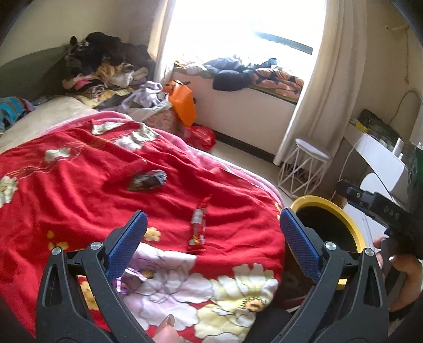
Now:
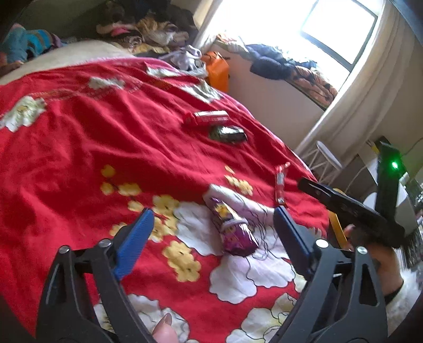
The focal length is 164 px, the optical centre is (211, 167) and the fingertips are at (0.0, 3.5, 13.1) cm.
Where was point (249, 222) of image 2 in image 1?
[147, 268]
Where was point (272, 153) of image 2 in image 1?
[197, 186]
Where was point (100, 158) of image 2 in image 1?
[44, 226]
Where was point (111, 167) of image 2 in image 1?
[51, 231]
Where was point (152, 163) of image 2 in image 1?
[71, 227]
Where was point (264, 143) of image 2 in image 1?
[188, 177]
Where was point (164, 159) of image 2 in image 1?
[80, 222]
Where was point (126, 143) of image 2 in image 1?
[57, 213]
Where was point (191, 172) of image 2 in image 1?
[100, 229]
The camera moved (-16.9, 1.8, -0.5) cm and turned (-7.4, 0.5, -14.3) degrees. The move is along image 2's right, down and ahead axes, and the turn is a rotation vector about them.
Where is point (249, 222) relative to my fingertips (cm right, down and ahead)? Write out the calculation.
Same point in image 1: (147, 268)
Lens distortion: too large to triangulate
Estimated depth ≈ 20.3 cm
Right of the camera ≈ 5.0 cm
Down from the camera ≈ 7.2 cm
From the fingertips = (right, down, depth) − fingertips = (5.0, 7.2, 20.3) − (0.0, 3.5, 13.1) = (5.0, 3.7, 7.2) cm
Between the fingers? no
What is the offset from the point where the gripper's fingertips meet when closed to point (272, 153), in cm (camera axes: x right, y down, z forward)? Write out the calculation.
Same point in image 1: (197, 186)
Lens distortion: small
With the camera's turn undone = (197, 186) rotated by (7.4, -0.5, 14.3) degrees = (194, 161)
Parallax in x = 194 − 272 = -78 px
Pixels from centre = 194 − 211 = -17 px
Depth = (focal length × move right − pixels from centre × move ahead) ÷ parallax = (164 × (-16.9) − (-17) × (-0.5)) ÷ (-78) = (-2771.6 − 8.5) ÷ (-78) = -2780.1 ÷ (-78) = 35.6 cm
Right of the camera ≈ 13.9 cm
Down from the camera ≈ -3.3 cm
From the fingertips = (right, down, depth) − fingertips = (13.9, -3.3, 35.6) − (0.0, 3.5, 13.1) = (13.9, -6.8, 22.5) cm
Between the fingers? no
